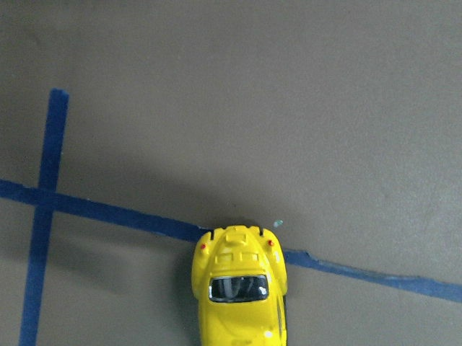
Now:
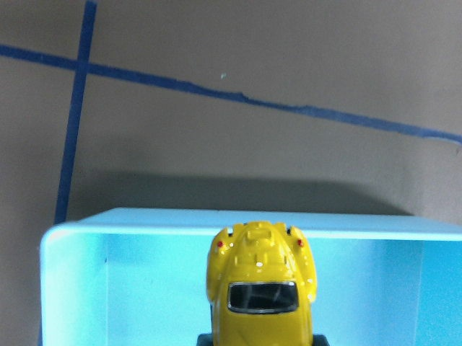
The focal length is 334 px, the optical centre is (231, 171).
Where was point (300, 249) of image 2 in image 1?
moved
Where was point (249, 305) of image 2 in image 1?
moved
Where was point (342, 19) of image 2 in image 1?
out of view
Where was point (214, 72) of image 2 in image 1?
[262, 217]
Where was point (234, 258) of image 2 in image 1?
moved
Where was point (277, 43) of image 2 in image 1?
[378, 172]
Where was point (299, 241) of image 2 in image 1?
moved
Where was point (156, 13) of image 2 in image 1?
[169, 115]
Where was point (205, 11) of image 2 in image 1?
[254, 113]
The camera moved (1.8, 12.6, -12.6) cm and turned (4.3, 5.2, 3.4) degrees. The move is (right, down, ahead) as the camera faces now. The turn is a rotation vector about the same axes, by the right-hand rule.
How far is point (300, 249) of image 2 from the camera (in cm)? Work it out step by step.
Match in image 1: it moved, so can't triangulate
Estimated depth ≈ 13.1 cm
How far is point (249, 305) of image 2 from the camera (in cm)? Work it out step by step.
Match in image 1: it moved, so can't triangulate
Estimated depth ≈ 11.7 cm
